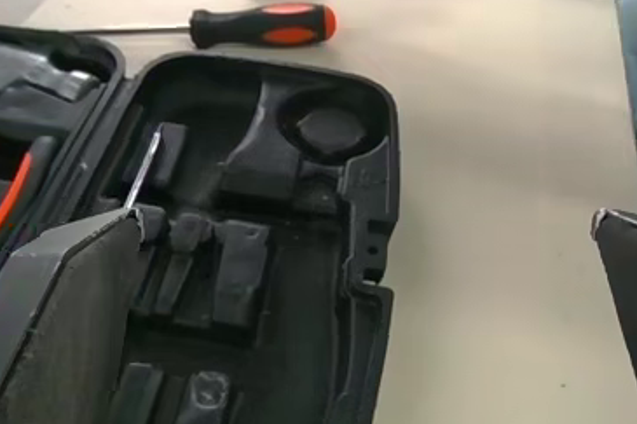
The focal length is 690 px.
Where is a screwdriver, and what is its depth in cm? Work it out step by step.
Location: (278, 25)
Endpoints: (93, 28), (335, 24)
Size in the image = √((335 - 93)² + (28 - 24)²) = 242 px
Physical size ≈ 15.5 cm
Depth = focal length × physical size / size in the image = 690 × 15.5 / 242 = 44.2 cm
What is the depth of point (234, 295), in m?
0.28
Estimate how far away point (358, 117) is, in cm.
36.3
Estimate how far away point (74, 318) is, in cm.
7.5
